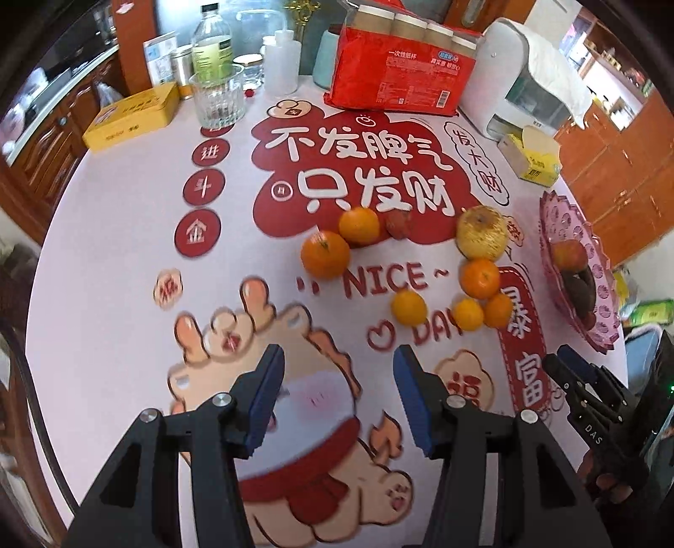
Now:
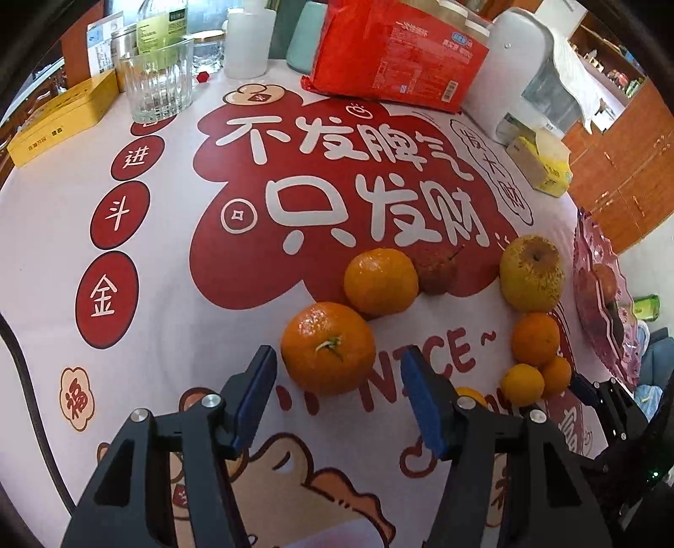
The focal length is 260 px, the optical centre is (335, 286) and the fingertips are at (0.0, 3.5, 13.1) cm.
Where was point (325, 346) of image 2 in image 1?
[321, 245]
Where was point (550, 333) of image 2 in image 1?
[489, 273]
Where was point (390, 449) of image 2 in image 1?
[360, 323]
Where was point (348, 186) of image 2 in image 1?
[350, 175]
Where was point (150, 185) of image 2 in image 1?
[224, 171]
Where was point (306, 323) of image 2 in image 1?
[314, 238]
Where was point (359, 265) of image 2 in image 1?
[347, 217]
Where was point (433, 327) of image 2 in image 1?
[395, 258]
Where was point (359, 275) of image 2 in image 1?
[347, 222]
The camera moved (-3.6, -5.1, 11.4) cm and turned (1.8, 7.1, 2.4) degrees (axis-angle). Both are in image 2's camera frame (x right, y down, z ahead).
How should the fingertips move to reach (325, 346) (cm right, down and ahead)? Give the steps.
In image 1: (321, 245)
Lens distortion: small
With the camera's turn undone = (321, 245) rotated by (-1.8, -7.1, -2.4) degrees = (287, 254)
Parallax in y = 254 - 346 = -92 px
Pixels from centre = 254 - 286 = -32 px
Depth = (focal length · move down - pixels from centre · move ahead) / parallax = (260 · (-5.1) - (-32) · 11.4) / (-92) = (-1326 - (-364.8)) / (-92) = -961.2 / (-92) = 10.4 cm
Right of the camera = (x - centre x) · depth / focal length = (325 - 335) · 10.4 / 260 = -0.4 cm
Down from the camera = (y - centre y) · depth / focal length = (346 - 286) · 10.4 / 260 = 2.4 cm
From the fingertips = (right, down, depth) - fingertips = (-0.4, 2.4, 10.4) - (0.0, 3.5, 13.1) = (-0.4, -1.1, -2.7) cm
Between the fingers? maybe
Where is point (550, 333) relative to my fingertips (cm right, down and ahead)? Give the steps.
In image 1: (489, 273)
Lens distortion: too large to triangulate
Estimated depth ≈ 14.8 cm
Right of the camera ≈ 16.7 cm
Down from the camera ≈ 3.7 cm
From the fingertips = (right, down, depth) - fingertips = (16.7, 3.7, 14.8) - (0.0, 3.5, 13.1) = (16.7, 0.2, 1.7) cm
Between the fingers? no
